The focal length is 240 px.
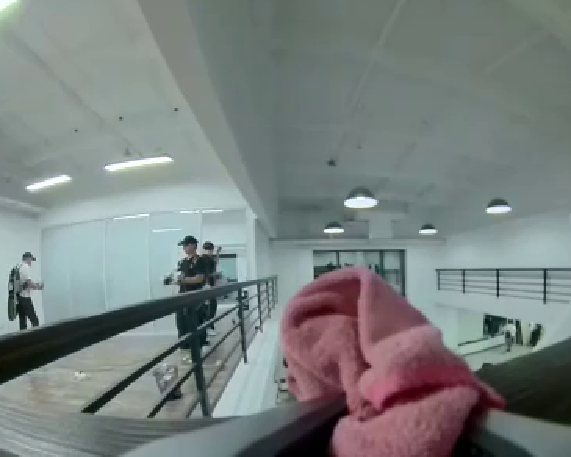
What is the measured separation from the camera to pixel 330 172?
221.05 inches

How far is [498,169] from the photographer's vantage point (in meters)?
4.077

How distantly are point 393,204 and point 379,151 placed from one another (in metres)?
2.894

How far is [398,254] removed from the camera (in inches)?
310.29

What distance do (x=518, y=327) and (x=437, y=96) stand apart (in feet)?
32.673

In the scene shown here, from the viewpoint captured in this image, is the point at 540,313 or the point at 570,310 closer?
the point at 570,310

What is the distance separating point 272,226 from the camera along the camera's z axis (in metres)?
5.725

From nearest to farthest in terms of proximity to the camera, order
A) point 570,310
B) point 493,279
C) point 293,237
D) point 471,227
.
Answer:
1. point 570,310
2. point 493,279
3. point 471,227
4. point 293,237

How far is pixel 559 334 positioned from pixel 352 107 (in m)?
4.307

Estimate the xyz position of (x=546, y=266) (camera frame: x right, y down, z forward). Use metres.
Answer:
(5.506, 0.549, 2.961)

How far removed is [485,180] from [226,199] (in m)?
6.336

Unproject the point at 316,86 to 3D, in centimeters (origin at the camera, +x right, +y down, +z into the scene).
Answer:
(32.6, -201.9, 323.6)

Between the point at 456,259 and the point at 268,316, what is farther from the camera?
the point at 456,259

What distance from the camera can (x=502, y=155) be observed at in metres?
3.624

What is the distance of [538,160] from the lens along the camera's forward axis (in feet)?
10.182

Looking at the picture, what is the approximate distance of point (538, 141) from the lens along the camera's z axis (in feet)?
9.304

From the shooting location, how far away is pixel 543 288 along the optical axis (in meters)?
2.917

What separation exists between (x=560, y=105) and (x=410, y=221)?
5741 millimetres

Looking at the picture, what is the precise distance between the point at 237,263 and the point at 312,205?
9.645 ft

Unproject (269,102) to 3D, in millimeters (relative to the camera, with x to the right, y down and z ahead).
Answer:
(-308, -1859, 3530)

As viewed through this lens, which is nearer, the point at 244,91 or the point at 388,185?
the point at 244,91

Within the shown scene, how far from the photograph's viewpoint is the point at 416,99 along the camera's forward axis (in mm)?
3101

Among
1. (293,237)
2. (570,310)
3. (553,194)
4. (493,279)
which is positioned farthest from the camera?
(293,237)
